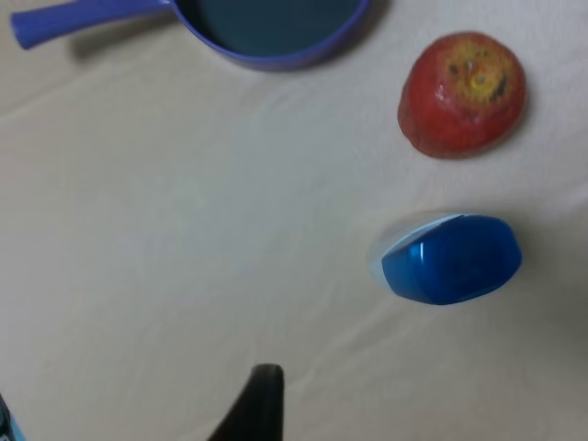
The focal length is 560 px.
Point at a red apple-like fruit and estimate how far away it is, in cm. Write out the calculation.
Location: (462, 94)
Edges: (436, 157), (491, 38)
Size in pixels = √((491 − 436)² + (157 − 38)²) = 131 px
Physical size ≈ 8.0 cm
Depth = focal length × physical size ÷ size in pixels = 560 × 8.0 ÷ 131 = 34.2 cm
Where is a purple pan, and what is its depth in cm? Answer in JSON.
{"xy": [276, 58], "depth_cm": 36.7}
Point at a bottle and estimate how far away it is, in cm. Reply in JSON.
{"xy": [452, 258], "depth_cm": 22.8}
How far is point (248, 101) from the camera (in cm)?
40.5
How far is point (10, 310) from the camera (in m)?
0.425
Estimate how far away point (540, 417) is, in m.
0.378
